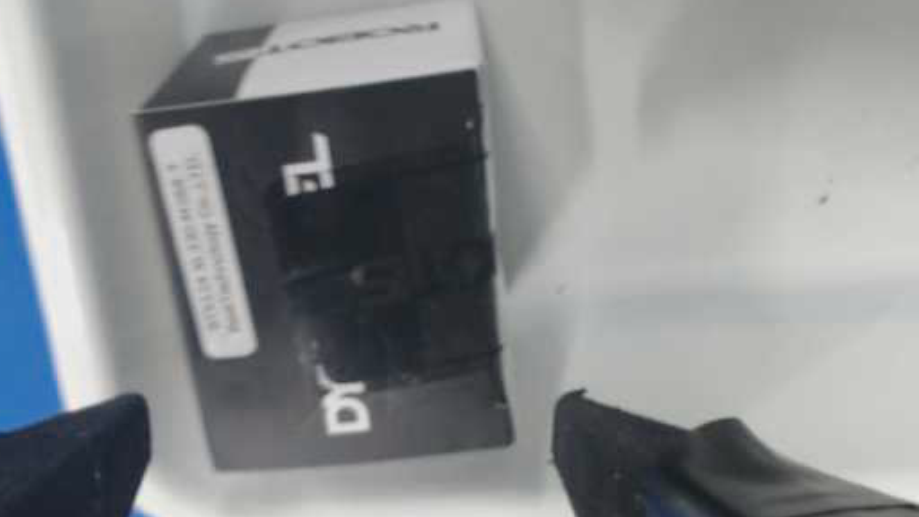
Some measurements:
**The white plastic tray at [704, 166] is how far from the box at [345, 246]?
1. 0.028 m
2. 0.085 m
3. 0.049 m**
2

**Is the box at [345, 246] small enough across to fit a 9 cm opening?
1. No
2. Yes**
2

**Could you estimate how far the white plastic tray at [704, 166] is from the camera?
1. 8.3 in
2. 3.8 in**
1

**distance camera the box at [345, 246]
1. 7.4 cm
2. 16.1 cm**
2

